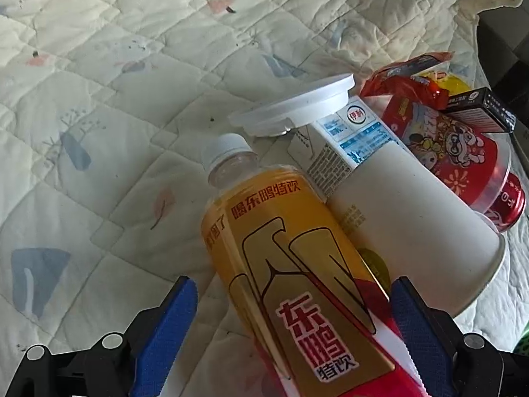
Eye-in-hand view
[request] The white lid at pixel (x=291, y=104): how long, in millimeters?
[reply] It comes to about 77 mm.
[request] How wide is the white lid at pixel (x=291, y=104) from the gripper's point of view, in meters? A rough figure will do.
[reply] 0.02 m or so.
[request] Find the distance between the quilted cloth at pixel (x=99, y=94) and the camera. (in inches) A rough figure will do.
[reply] 7 in, roughly.
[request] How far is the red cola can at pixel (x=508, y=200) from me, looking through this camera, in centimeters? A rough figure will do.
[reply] Looks like 21 cm.
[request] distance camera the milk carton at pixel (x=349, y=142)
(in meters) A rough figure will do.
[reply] Close to 0.20 m.
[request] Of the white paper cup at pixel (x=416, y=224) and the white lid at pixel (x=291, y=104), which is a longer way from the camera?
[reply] The farther one is the white lid.
